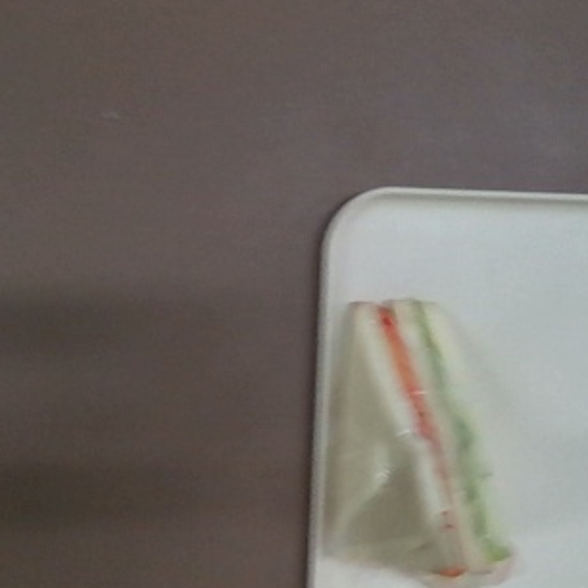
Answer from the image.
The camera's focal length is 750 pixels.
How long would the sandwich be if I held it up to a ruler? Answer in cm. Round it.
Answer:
17
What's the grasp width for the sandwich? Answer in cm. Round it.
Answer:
9
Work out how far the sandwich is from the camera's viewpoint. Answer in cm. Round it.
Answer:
40
